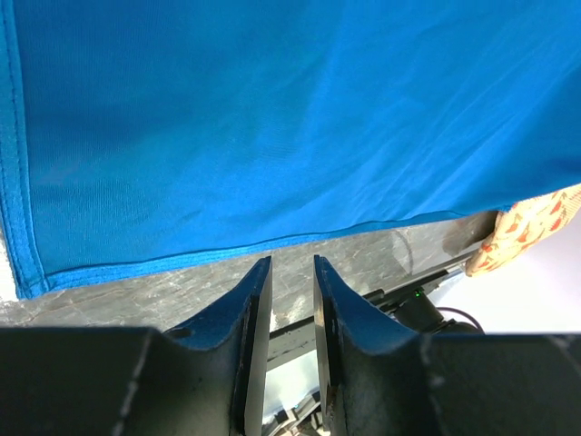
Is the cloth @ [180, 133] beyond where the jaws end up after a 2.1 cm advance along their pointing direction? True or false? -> True
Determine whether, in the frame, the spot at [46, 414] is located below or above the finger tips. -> The spot at [46, 414] appears below the finger tips in the frame.
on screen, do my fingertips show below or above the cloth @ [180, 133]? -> In the 2D image, the fingertips are below the cloth @ [180, 133].
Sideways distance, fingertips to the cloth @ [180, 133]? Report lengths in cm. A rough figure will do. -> 5 cm left, approximately.
